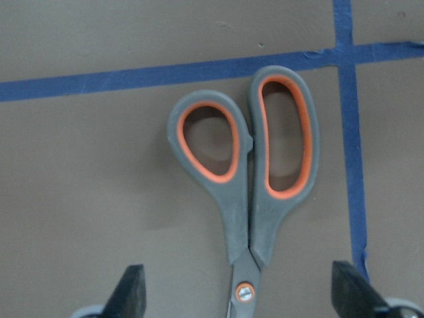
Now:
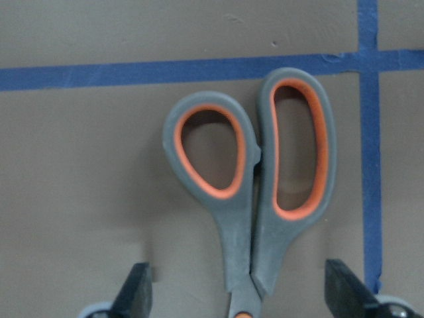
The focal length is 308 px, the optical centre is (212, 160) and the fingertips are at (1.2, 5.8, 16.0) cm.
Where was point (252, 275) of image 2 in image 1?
[250, 248]
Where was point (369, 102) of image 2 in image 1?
[348, 92]
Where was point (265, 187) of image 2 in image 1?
[259, 171]
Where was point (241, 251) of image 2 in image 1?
[240, 227]
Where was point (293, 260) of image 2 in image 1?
[286, 234]
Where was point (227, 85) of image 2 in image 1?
[221, 83]
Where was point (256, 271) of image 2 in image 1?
[253, 245]
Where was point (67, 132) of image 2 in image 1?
[85, 132]
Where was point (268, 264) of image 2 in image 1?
[264, 238]
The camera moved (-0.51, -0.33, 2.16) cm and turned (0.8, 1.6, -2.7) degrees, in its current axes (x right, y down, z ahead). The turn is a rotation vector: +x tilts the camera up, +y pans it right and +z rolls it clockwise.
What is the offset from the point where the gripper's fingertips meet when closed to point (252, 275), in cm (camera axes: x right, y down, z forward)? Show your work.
Same point in image 1: (250, 248)
Lens distortion: small
Without the rotation = (250, 248) rotated by (-0.8, -1.6, 2.7) degrees = (237, 254)
Parallax in y = 254 - 275 = -21 px
Pixels from centre = 254 - 160 = 94 px
Depth = (focal length * move down - pixels from centre * move ahead) / parallax = (308 * (-0.33) - 94 * 2.16) / (-21) = (-101.64 - 203.04) / (-21) = -304.68 / (-21) = 14.5 cm
Right of the camera = (x - centre x) * depth / focal length = (252 - 212) * 14.5 / 308 = 1.9 cm
Down from the camera = (y - centre y) * depth / focal length = (275 - 160) * 14.5 / 308 = 5.4 cm
Offset = (right, down, depth) - fingertips = (1.9, 5.4, 14.5) - (1.2, 5.8, 16.0) = (0.7, -0.4, -1.5) cm
Between the fingers? yes
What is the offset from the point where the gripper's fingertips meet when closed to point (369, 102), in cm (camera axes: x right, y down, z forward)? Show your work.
Same point in image 1: (348, 92)
Lens distortion: small
Without the rotation = (348, 92) rotated by (-0.8, -1.6, 2.7) degrees = (340, 103)
Parallax in x = 340 - 369 = -29 px
Pixels from centre = 340 - 212 = 128 px
Depth = (focal length * move right - pixels from centre * move ahead) / parallax = (308 * (-0.51) - 128 * 2.16) / (-29) = (-157.08 - 276.48) / (-29) = -433.56 / (-29) = 15.0 cm
Right of the camera = (x - centre x) * depth / focal length = (369 - 212) * 15.0 / 308 = 7.6 cm
Down from the camera = (y - centre y) * depth / focal length = (102 - 160) * 15.0 / 308 = -2.8 cm
Offset = (right, down, depth) - fingertips = (7.6, -2.8, 15.0) - (1.2, 5.8, 16.0) = (6.4, -8.6, -1.0) cm
Between the fingers? no
